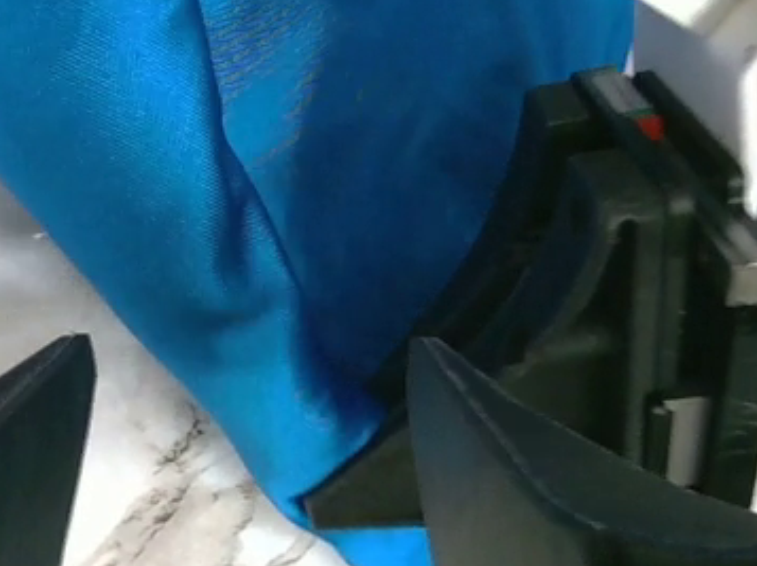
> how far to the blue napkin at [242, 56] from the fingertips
8 centimeters
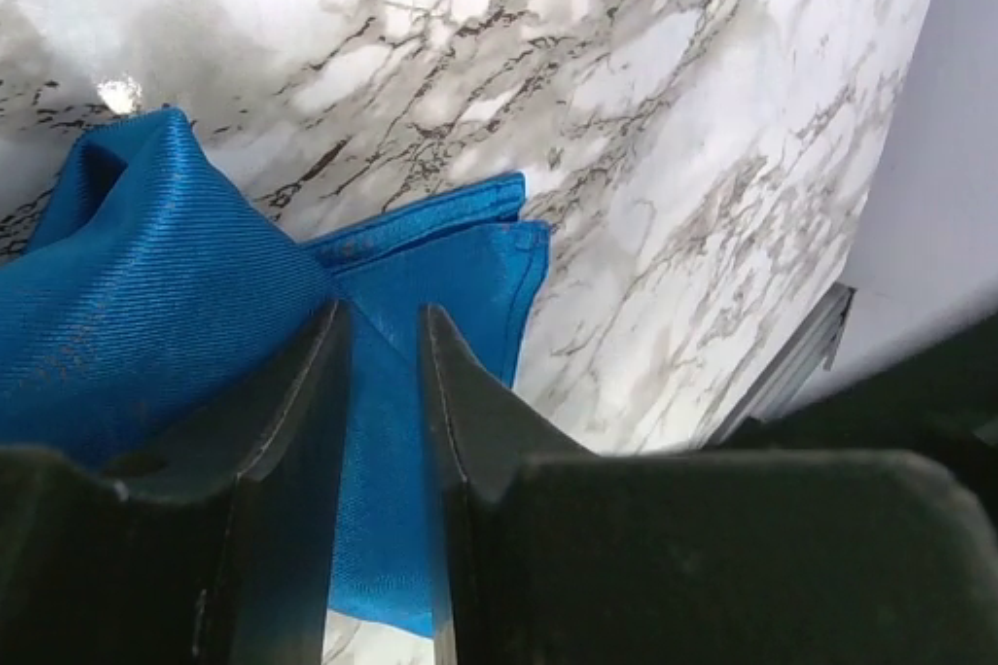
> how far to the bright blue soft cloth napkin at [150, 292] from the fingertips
6 centimeters
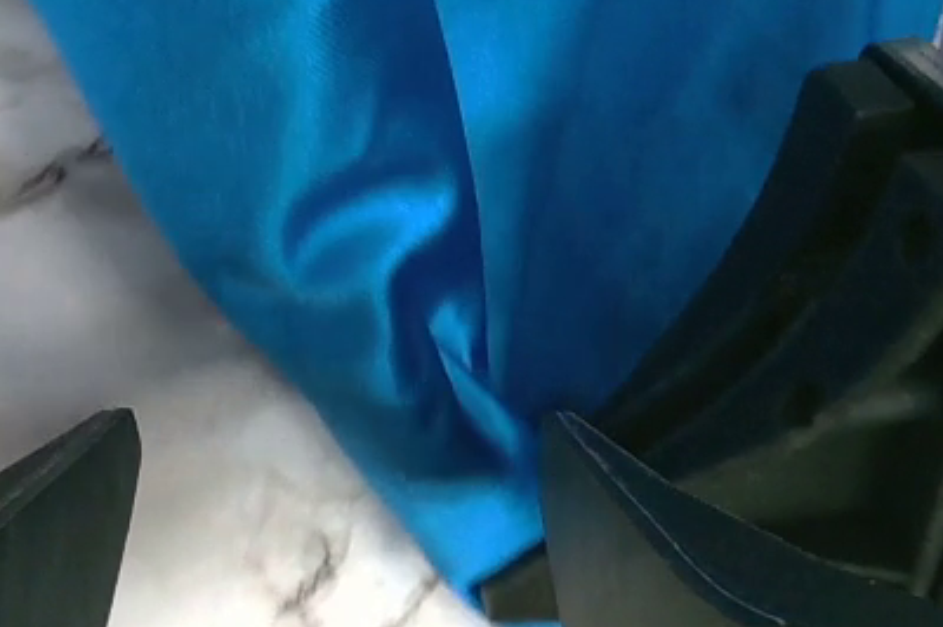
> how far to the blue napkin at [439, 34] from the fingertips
7 centimeters
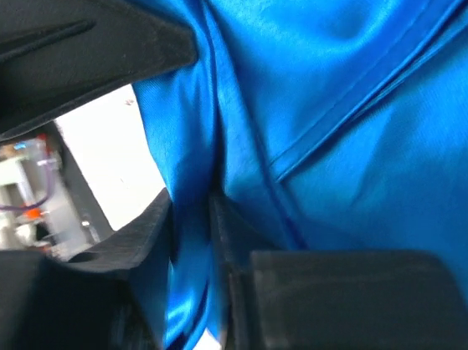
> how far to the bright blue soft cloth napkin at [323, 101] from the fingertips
8 centimeters
